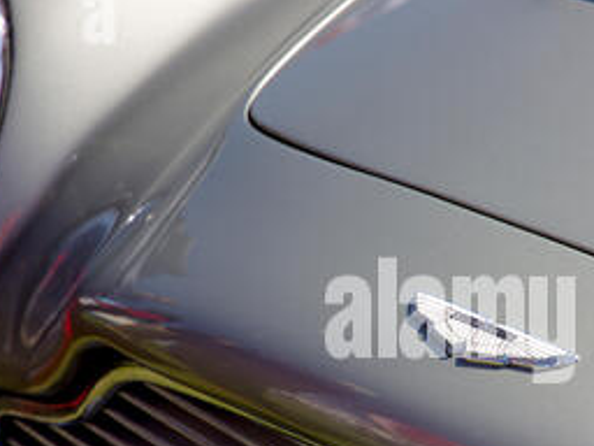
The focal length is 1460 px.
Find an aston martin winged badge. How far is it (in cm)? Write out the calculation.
Pixel: (481, 337)
Endpoints: (407, 312), (576, 361)
Size in the image = sqrt((576 - 407)**2 + (361 - 312)**2) = 176 px
True size ~ 10.0 cm
Distance from the camera = focal length * true size / size in the image = 1460 * 10.0 / 176 = 83.0 cm
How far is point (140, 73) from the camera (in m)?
1.007
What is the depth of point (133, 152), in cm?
98.4
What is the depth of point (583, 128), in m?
0.911
